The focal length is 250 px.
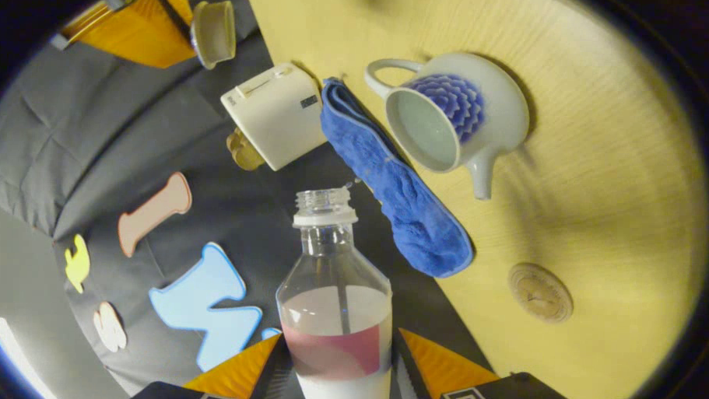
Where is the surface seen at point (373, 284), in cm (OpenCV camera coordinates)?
(0.9, 4.3, 10.5)

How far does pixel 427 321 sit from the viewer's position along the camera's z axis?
467 mm

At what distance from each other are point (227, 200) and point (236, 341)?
0.378m

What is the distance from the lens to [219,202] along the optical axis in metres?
0.531

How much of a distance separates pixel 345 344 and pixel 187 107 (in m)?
0.848

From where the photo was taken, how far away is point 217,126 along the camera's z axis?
59.0cm

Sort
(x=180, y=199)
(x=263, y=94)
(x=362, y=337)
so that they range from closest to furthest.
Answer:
(x=362, y=337) < (x=263, y=94) < (x=180, y=199)

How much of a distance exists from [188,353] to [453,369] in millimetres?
675

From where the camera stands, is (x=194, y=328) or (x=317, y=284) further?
(x=194, y=328)

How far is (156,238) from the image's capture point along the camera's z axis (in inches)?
19.99

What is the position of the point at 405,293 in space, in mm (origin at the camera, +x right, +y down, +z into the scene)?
(114, 224, 488)

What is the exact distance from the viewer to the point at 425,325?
465 mm

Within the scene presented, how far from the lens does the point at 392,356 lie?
0.357 ft

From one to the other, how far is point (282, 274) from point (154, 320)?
434mm

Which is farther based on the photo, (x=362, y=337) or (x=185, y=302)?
(x=185, y=302)

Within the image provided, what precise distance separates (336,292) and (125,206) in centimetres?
83.5

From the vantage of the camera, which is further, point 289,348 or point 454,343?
point 454,343

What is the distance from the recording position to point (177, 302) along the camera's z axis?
45.1 centimetres

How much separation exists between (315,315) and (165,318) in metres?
0.654

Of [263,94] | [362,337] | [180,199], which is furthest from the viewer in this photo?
[180,199]

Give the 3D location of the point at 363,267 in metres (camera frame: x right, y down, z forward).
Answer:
(0.004, 0.035, 0.109)

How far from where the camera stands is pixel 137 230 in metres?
0.515

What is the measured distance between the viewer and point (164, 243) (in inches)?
19.80
